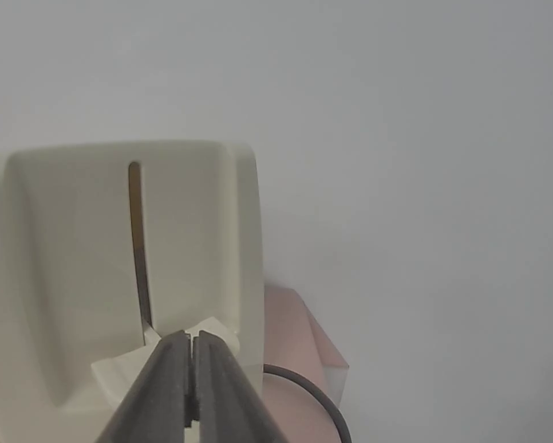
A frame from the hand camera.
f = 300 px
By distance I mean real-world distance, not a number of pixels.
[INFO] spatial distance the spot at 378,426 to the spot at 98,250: 532 mm
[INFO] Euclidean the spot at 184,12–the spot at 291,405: 364 mm
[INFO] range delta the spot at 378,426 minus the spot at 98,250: 354 mm
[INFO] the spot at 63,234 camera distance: 75 mm
